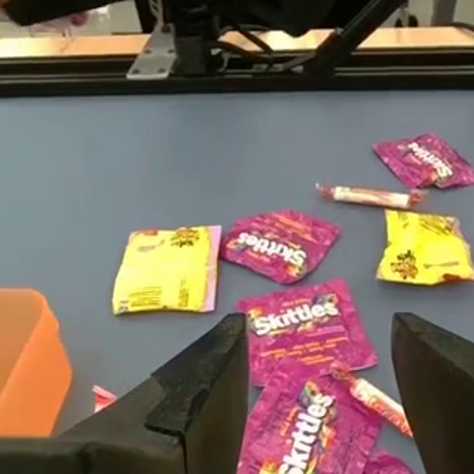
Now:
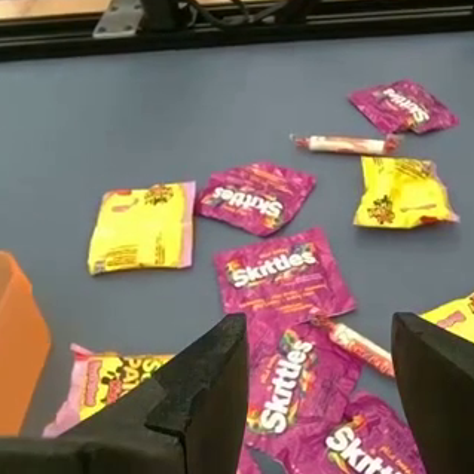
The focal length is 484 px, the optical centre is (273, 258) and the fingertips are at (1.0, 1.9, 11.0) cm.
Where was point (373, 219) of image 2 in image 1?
[396, 273]
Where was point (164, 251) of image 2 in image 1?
[187, 295]
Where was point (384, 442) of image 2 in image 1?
out of view
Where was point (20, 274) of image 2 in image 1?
[48, 312]
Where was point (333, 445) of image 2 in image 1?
out of view
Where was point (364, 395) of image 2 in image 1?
[383, 454]
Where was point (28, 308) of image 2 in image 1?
[55, 346]
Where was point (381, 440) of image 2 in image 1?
out of view
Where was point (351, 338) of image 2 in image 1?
[372, 394]
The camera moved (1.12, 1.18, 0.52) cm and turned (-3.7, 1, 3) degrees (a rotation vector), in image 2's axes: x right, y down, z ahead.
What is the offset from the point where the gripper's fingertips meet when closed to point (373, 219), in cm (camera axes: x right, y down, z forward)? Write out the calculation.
Match in image 1: (396, 273)
Lens distortion: small
Corrected for the turn = (396, 273) rotated by (3.7, -1, -3) degrees = (387, 236)
Disparity in y = 236 − 219 = 17 px
Pixels from centre = 236 − 258 = -22 px
Depth = (focal length × move down − pixels from centre × move ahead) ÷ disparity = (484 × 1.18 − (-22) × 0.52) ÷ 17 = (571.12 − (-11.44)) ÷ 17 = 582.56 ÷ 17 = 34.3 cm
Right of the camera = (x − centre x) × depth ÷ focal length = (373 − 273) × 34.3 ÷ 484 = 7.1 cm
Down from the camera = (y − centre y) × depth ÷ focal length = (219 − 258) × 34.3 ÷ 484 = -2.8 cm
Offset = (right, down, depth) − fingertips = (7.1, -2.8, 34.3) − (1.0, 1.9, 11.0) = (6.1, -4.7, 23.3) cm
Between the fingers? no
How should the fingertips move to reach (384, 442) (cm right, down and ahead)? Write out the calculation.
Match in image 1: out of view, so can't triangulate
Depth ≈ 24.8 cm
Right of the camera = (x − centre x) × depth ÷ focal length = (384 − 273) × 24.8 ÷ 484 = 5.7 cm
Down from the camera = (y − centre y) × depth ÷ focal length = (442 − 258) × 24.8 ÷ 484 = 9.4 cm
Offset = (right, down, depth) − fingertips = (5.7, 9.4, 24.8) − (1.0, 1.9, 11.0) = (4.7, 7.5, 13.8) cm
Between the fingers? no
